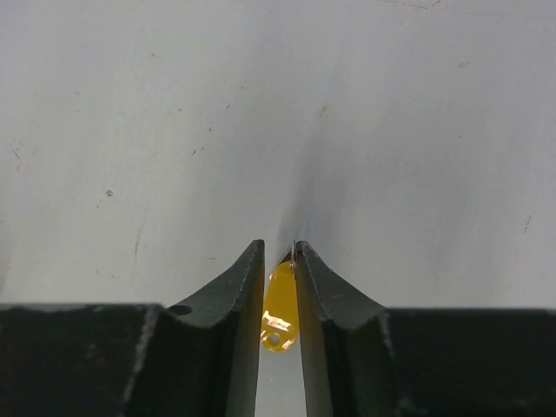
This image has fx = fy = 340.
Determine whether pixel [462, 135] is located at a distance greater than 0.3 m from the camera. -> no
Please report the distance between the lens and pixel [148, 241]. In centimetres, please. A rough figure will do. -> It's about 20 cm away.
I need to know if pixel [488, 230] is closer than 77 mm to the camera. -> no
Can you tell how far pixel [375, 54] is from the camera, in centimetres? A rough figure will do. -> Estimated at 19 cm.
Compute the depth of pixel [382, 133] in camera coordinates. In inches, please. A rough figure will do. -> It's roughly 7 in from the lens.
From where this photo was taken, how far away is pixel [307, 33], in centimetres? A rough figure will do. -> I'd estimate 20 cm.
